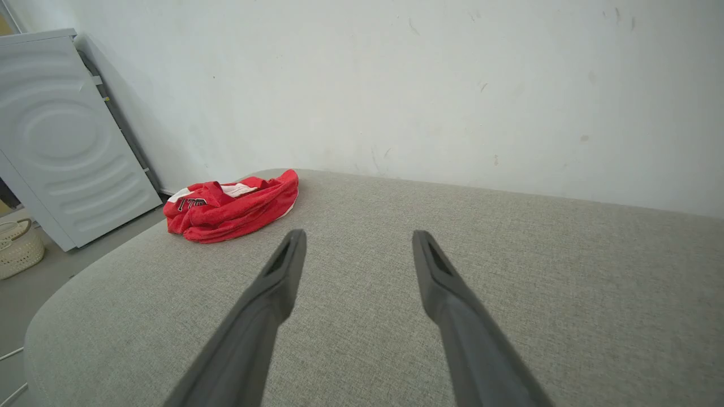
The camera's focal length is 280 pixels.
distance between the point at (481, 324) and the point at (460, 369) (centimeters) ... 1
measured depth of the point at (320, 127) (centimeters) ... 70
d(the point at (320, 127), the point at (107, 347)) (centimeters) ... 57
the point at (584, 371) vs the point at (481, 324) nearer ... point at (481, 324)
the point at (460, 369) range from camera (centimeters) ... 6
distant one of the point at (399, 316), the point at (107, 347) ... point at (107, 347)
the point at (355, 327) depth value (centimeters) ... 22
